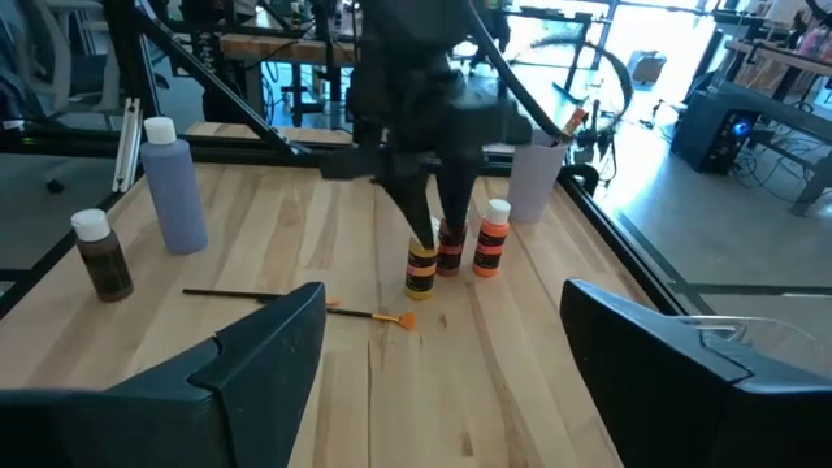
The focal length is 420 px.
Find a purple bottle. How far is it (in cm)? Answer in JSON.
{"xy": [165, 151], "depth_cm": 45.4}
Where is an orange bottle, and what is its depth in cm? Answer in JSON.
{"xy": [495, 222], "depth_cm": 50.4}
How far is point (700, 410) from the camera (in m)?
0.066
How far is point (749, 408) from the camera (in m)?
0.057
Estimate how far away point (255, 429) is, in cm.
6.9
